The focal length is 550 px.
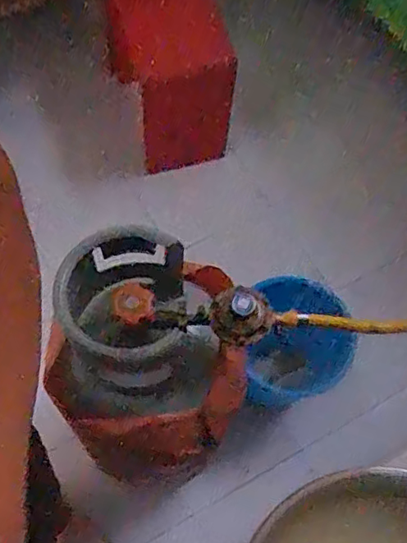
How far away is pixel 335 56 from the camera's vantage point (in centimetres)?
57.4

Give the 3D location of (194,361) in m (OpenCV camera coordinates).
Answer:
(-0.015, 0.126, 0.764)

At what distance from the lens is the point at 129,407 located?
769 millimetres

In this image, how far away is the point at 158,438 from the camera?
2.604ft

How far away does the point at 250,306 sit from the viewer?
736 millimetres

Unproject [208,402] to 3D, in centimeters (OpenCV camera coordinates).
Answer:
(0.5, 18.6, 76.4)

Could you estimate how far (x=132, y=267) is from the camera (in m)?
0.770

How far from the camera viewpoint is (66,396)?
0.768 m

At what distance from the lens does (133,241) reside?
754mm

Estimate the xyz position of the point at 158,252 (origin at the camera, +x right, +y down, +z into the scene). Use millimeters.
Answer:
(-61, -19, 750)

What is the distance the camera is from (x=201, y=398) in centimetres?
76.3

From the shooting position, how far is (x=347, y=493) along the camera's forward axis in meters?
0.430
